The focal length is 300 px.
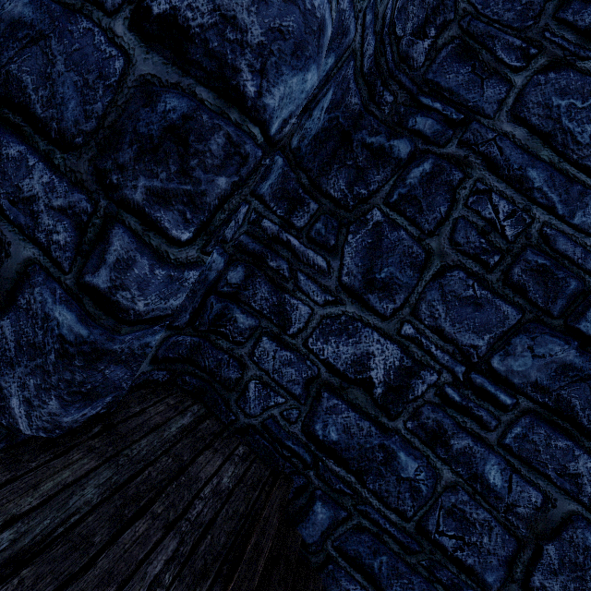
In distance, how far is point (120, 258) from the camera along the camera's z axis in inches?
54.8

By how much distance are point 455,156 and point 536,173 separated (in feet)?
2.10

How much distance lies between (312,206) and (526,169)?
70.5 inches

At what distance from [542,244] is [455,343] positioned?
1060mm

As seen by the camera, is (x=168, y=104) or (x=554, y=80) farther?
(x=554, y=80)

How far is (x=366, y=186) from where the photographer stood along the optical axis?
2.72m

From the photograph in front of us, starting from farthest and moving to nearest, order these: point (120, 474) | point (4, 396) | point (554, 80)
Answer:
1. point (554, 80)
2. point (120, 474)
3. point (4, 396)

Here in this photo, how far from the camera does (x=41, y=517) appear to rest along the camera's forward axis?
1.43 metres

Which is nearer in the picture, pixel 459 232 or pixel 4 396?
pixel 4 396

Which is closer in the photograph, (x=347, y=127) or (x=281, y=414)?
(x=347, y=127)

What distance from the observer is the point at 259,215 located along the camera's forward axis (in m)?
2.52

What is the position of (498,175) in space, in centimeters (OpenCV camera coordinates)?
(171, -101, 249)

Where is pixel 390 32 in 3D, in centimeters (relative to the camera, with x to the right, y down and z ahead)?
(74, -207, 232)

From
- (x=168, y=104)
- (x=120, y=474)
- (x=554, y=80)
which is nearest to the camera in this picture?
(x=168, y=104)

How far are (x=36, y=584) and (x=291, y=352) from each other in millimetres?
2044

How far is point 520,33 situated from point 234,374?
3.92 m

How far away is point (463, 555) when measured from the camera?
2.53 meters

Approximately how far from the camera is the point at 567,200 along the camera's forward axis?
2377mm

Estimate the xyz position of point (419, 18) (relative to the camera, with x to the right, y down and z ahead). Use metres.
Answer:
(1.02, -2.28, 2.44)

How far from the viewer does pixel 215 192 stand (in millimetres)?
1391

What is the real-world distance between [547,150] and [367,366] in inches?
91.3

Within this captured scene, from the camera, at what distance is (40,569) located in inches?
50.7

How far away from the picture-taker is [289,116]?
1.49 m
